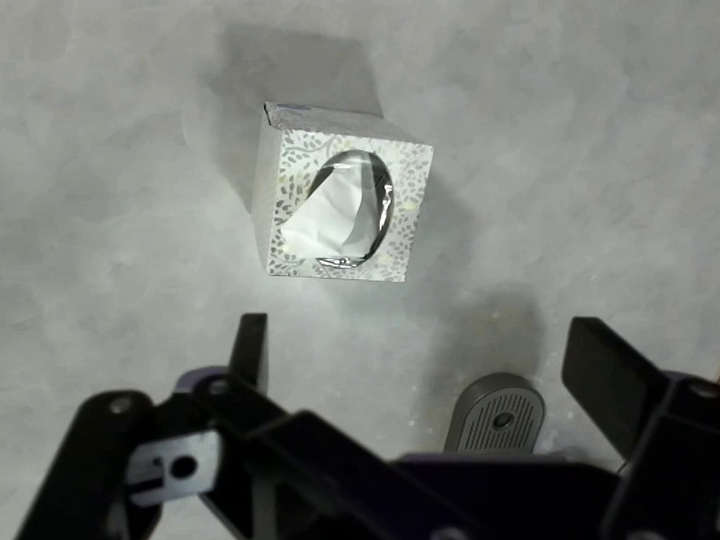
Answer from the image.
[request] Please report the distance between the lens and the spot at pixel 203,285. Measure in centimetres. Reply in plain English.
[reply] The spot at pixel 203,285 sits 54.2 cm from the camera.
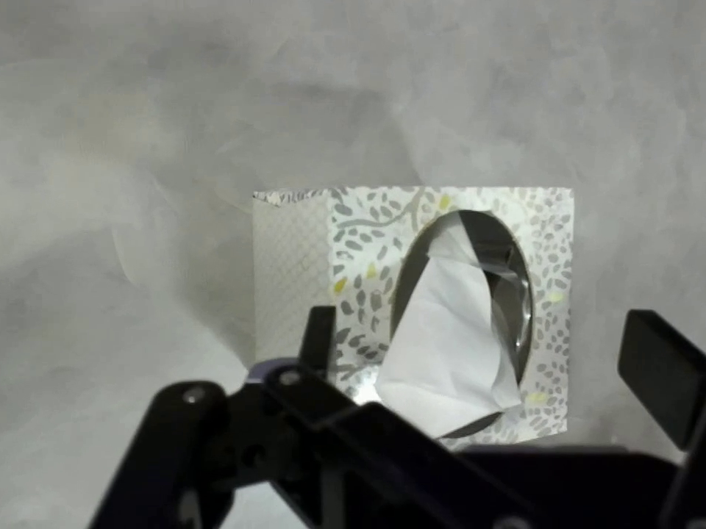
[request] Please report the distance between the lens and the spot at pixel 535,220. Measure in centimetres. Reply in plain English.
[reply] The spot at pixel 535,220 sits 21.8 cm from the camera.
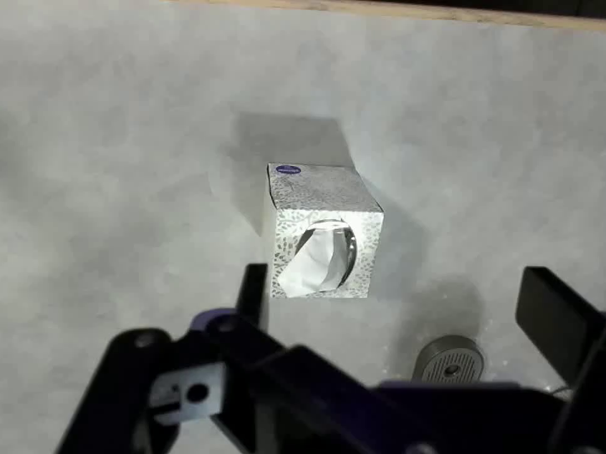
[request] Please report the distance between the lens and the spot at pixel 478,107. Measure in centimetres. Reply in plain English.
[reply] The spot at pixel 478,107 sits 57.7 cm from the camera.
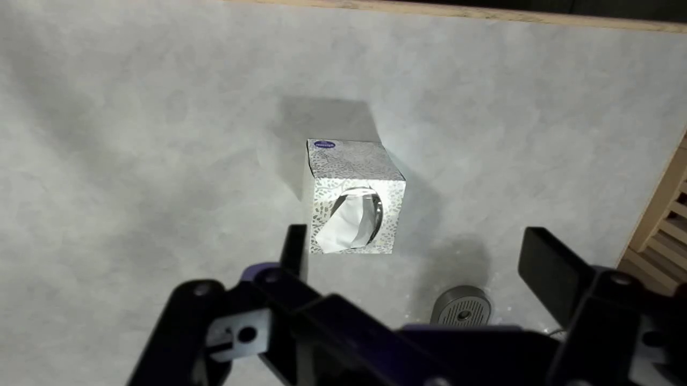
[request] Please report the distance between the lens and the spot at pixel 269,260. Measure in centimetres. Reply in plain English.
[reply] The spot at pixel 269,260 sits 66.4 cm from the camera.
